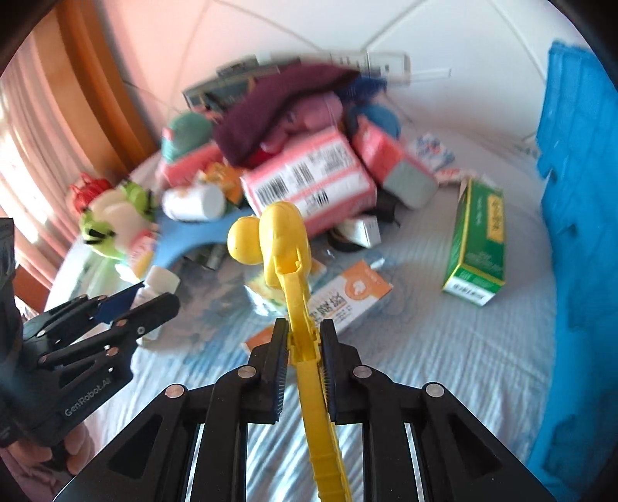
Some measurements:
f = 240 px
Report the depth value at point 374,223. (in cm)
Roughly 22.0 cm.
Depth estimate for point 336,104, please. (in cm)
Roughly 26.8 cm.
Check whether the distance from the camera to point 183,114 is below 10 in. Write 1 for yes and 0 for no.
0
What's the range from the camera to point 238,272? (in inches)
Roughly 11.2 in.
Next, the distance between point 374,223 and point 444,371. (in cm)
Roughly 15.7 cm.
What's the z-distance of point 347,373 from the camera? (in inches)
Roughly 3.0 in.
